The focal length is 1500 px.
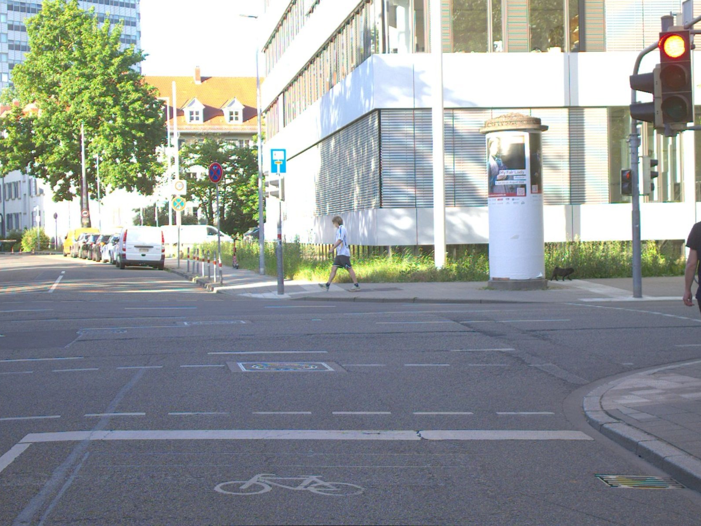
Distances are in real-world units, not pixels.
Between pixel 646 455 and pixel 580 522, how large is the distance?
8.45 ft

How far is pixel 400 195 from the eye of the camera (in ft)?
155

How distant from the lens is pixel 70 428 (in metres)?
11.9

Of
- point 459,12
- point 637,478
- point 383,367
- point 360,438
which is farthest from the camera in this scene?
point 459,12

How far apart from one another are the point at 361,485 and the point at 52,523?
7.18ft

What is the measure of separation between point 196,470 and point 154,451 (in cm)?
106

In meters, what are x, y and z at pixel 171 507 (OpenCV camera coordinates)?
(-1.01, 1.37, 8.47)

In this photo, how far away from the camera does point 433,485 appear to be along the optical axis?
9408 millimetres

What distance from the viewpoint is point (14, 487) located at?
30.3 ft

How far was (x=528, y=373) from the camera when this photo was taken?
1642 centimetres

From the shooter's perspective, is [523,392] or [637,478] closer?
[637,478]

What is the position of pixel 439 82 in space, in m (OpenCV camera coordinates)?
(2.78, -5.61, 47.06)

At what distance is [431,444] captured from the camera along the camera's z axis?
11.2 meters

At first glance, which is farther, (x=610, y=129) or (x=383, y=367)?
(x=610, y=129)

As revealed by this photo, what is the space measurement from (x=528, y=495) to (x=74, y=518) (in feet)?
9.04

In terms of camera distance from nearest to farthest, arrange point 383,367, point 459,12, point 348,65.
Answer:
point 383,367, point 459,12, point 348,65

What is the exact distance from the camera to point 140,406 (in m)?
13.2

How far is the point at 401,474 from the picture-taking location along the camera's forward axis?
32.5 ft

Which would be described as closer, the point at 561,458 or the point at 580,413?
the point at 561,458

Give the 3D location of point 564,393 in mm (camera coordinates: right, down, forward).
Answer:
(2068, 1254, 14578)

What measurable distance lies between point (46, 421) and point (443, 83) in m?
35.7

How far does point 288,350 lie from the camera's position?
19.1m

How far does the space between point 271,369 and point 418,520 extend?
332 inches
